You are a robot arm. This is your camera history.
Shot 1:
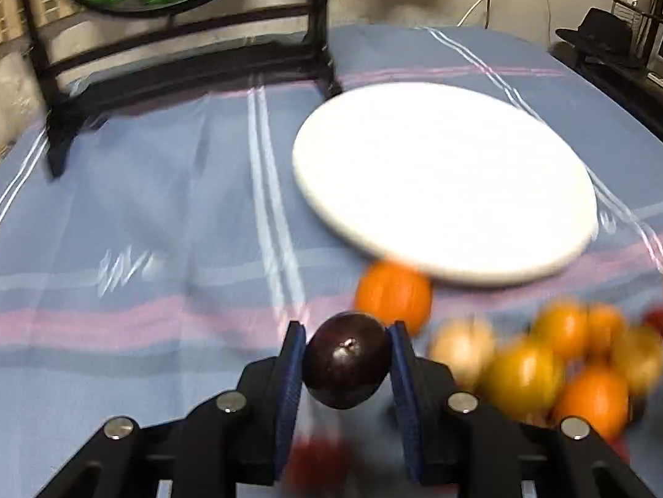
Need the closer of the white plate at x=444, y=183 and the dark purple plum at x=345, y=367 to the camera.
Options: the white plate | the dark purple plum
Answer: the dark purple plum
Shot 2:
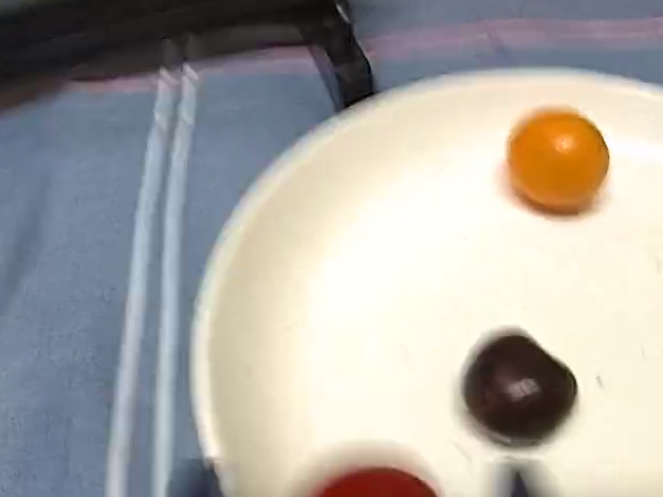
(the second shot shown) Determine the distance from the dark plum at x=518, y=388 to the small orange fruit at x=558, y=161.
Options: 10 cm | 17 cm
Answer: 10 cm
